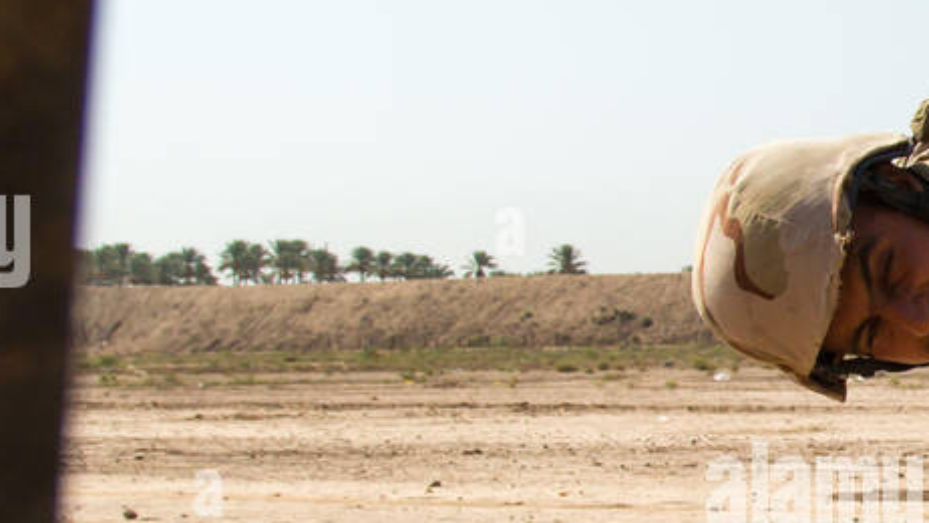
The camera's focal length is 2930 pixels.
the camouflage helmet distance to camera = 3.33 m
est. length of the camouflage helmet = 0.26 m
